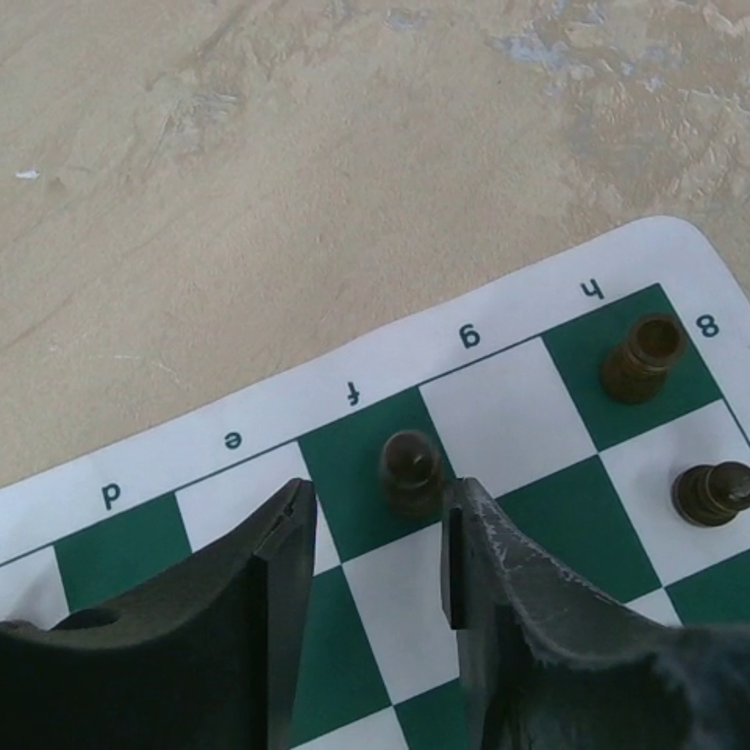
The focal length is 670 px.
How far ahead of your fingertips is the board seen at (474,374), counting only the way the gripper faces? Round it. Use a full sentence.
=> The board seen at (474,374) lies ahead of the gripper tips, along the gripper axis, by 2in.
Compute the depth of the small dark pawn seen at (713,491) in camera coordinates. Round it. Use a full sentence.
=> The estimated depth of the small dark pawn seen at (713,491) from the camera is 6in.
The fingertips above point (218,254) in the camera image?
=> No.
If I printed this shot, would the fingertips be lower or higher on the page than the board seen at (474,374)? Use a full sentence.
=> In the shot, the fingertips appear lower than the board seen at (474,374).
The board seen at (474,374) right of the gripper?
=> yes
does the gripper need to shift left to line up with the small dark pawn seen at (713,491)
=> no
